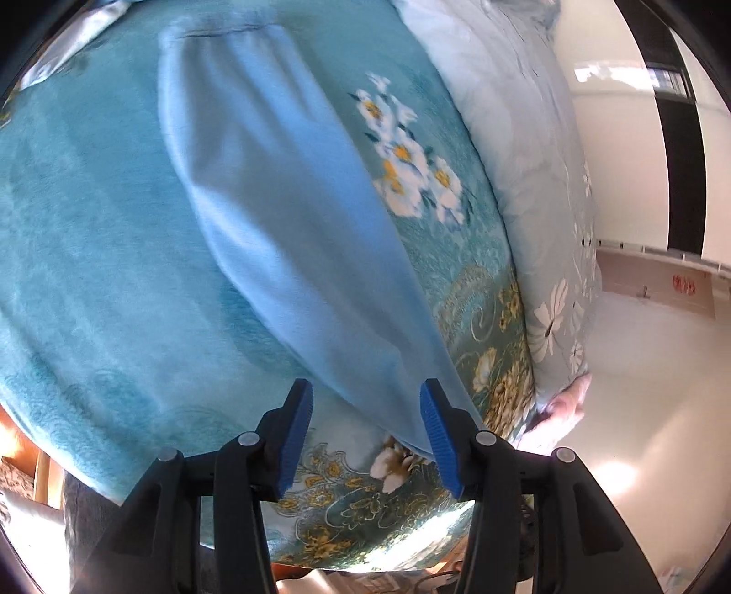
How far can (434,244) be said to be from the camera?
344mm

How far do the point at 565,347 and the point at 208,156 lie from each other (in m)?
0.878

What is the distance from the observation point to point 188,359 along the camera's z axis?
7.57 inches

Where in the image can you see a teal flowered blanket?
[91, 257]

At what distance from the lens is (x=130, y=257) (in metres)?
0.154

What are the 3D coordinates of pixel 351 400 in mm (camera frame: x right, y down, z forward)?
(-11, 88, 279)

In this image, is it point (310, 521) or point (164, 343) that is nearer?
point (164, 343)

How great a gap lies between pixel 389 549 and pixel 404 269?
21.08 inches

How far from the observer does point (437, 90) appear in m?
0.311

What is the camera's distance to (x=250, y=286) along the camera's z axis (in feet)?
0.660

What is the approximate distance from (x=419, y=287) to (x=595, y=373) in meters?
1.879

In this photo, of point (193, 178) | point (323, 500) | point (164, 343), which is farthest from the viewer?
point (323, 500)

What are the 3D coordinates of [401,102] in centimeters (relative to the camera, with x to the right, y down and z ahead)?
(5.0, -26.9, 28.0)

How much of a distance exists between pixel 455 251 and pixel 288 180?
0.834ft

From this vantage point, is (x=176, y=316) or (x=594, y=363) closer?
(x=176, y=316)

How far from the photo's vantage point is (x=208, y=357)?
0.202 m

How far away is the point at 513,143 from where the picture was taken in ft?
1.151

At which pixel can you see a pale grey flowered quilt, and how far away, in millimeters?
(538, 183), 416 millimeters

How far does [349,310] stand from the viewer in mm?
254
